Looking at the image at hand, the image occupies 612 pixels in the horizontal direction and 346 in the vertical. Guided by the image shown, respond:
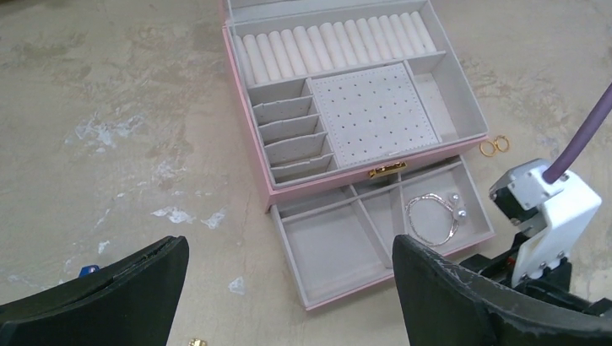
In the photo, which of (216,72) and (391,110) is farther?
(216,72)

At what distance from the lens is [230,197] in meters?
0.377

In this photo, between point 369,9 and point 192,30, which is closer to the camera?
point 369,9

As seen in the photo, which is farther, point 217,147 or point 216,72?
point 216,72

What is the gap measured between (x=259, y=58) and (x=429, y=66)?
0.615 ft

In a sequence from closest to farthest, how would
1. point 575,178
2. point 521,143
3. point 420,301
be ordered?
point 420,301
point 575,178
point 521,143

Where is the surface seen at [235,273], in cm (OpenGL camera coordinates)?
(-6.9, -9.9, -35.4)

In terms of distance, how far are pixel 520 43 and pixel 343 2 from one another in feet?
0.986

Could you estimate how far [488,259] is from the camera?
0.829 feet

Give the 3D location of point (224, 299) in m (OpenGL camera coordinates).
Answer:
(-0.079, -0.121, -0.345)

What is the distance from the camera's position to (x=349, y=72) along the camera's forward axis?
1.190ft

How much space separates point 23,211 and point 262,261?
0.230 meters

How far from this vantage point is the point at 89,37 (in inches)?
15.95

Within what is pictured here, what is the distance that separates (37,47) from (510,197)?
1.553ft

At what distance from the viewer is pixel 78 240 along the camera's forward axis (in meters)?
0.339

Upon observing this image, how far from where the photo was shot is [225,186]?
38.0 cm

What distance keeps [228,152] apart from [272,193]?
4.01 inches

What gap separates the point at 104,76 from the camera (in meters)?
0.394

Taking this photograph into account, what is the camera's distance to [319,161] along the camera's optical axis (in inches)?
12.80

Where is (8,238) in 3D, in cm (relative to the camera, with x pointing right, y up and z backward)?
(-27.4, -6.0, -32.9)

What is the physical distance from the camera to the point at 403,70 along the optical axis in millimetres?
375

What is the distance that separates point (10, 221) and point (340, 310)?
0.325 metres

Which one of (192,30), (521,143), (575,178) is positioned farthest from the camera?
(521,143)
